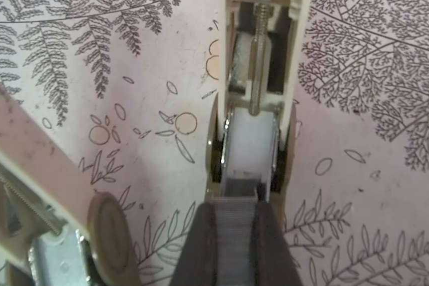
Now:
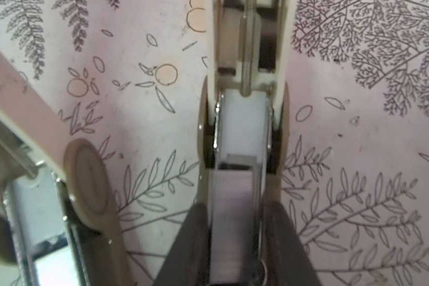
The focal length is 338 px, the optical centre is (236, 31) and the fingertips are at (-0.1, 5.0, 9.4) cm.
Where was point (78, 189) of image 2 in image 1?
[100, 246]
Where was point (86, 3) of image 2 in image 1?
[108, 49]
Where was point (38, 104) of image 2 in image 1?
[64, 163]
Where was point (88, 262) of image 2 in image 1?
out of view
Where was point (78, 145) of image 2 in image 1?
[101, 200]
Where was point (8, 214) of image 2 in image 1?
[33, 272]
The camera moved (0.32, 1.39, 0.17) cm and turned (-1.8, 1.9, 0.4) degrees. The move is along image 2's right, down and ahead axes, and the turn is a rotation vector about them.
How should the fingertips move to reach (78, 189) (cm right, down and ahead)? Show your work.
Match in image 1: (100, 246)
Lens distortion: small
Without the rotation = (100, 246) rotated by (1.8, -1.9, -0.4) degrees = (91, 235)
Shift in y = 235 − 189 = 46 px
Pixels from centre = 235 − 31 = 204 px
Depth = (focal length × move down − pixels from centre × move ahead) / shift = (338 × 1.39 − 204 × 0.17) / 46 = (469.82 − 34.68) / 46 = 435.14 / 46 = 9.5 cm
Right of the camera ≈ -4.4 cm
Down from the camera ≈ 4.1 cm
From the fingertips = (right, down, depth) − fingertips = (-4.4, 4.1, 9.5) − (-0.1, 5.0, 9.4) = (-4.3, -0.9, 0.1) cm
Would closing now pinch that exact spot? maybe
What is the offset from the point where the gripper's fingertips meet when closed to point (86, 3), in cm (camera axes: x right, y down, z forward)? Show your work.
Match in image 1: (108, 49)
Lens distortion: small
Without the rotation = (108, 49) rotated by (1.8, -1.9, -0.4) degrees = (95, 39)
Shift in y = 39 − 3 = 36 px
Pixels from centre = 39 − 31 = 8 px
Depth = (focal length × move down − pixels from centre × move ahead) / shift = (338 × 1.39 − 8 × 0.17) / 36 = (469.82 − 1.36) / 36 = 468.46 / 36 = 13.0 cm
Right of the camera = (x − centre x) × depth / focal length = (86 − 236) × 13.0 / 338 = -5.8 cm
Down from the camera = (y − centre y) × depth / focal length = (3 − 31) × 13.0 / 338 = -1.1 cm
From the fingertips = (right, down, depth) − fingertips = (-5.8, -1.1, 13.0) − (-0.1, 5.0, 9.4) = (-5.7, -6.1, 3.6) cm
Would closing now pinch that exact spot? no
